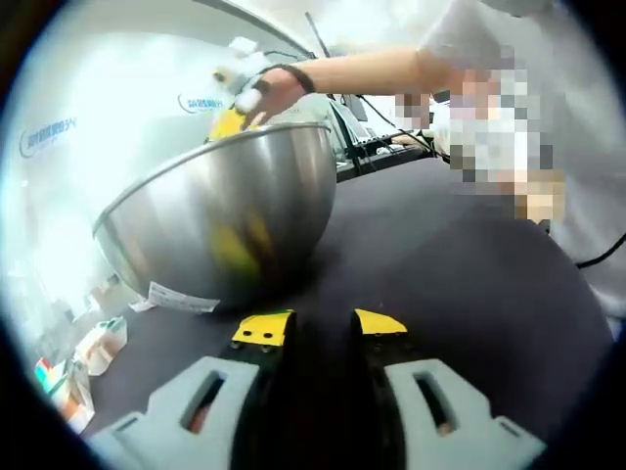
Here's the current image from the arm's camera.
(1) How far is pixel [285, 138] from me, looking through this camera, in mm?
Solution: 111 mm.
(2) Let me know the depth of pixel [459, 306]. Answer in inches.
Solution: 3.9 in.
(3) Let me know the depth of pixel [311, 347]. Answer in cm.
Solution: 11.9 cm.
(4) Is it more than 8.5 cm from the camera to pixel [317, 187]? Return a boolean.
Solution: True
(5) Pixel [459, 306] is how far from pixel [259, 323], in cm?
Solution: 11.7 cm.
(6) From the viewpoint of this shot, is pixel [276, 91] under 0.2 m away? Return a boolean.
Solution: False
